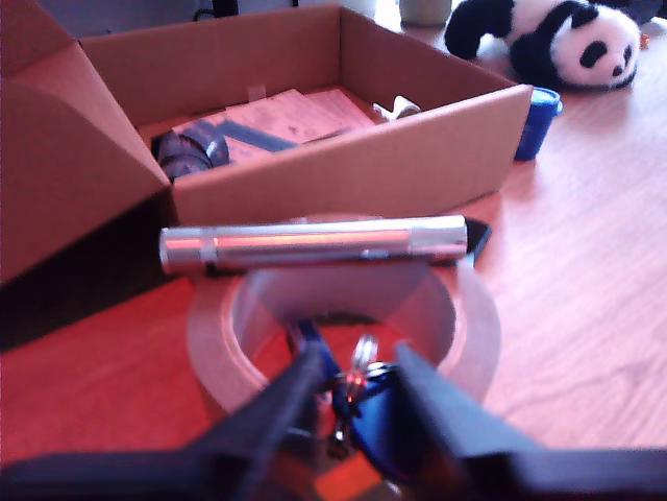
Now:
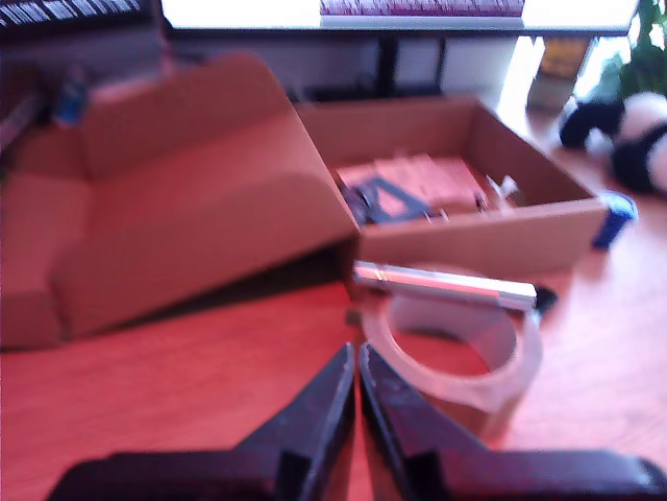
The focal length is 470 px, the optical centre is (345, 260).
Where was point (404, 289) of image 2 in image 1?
[258, 258]
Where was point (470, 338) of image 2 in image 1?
[384, 314]
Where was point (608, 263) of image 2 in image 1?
[538, 176]
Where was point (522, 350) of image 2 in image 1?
[465, 316]
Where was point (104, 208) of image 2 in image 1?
out of view
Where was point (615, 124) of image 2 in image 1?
[507, 20]
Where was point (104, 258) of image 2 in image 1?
out of view
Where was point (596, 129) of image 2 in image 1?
[487, 36]
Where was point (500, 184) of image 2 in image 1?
[392, 109]
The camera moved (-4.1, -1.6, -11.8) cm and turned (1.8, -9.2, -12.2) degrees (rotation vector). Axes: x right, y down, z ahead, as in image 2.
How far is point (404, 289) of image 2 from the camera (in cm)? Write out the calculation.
Match in image 1: (258, 258)
Lens distortion: small
With the camera's turn undone = (258, 258) rotated by (-1.8, 9.2, 12.2) degrees = (335, 262)
Shift in x = 335 − 404 = -69 px
Pixels from centre = 335 − 345 = -10 px
Depth = (focal length × move right − pixels from centre × move ahead) ÷ shift = (470 × (-4.1) − (-10) × (-11.8)) ÷ (-69) = (-1927 − 118) ÷ (-69) = -2045 ÷ (-69) = 29.6 cm
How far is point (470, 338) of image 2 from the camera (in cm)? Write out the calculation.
Match in image 1: (384, 314)
Lens distortion: small
With the camera's turn undone = (384, 314) rotated by (-1.8, 9.2, 12.2) degrees = (447, 346)
Shift in x = 447 − 470 = -23 px
Pixels from centre = 447 − 345 = 102 px
Depth = (focal length × move right − pixels from centre × move ahead) ÷ shift = (470 × (-4.1) − 102 × (-11.8)) ÷ (-23) = (-1927 − (-1203.6)) ÷ (-23) = -723.4 ÷ (-23) = 31.5 cm
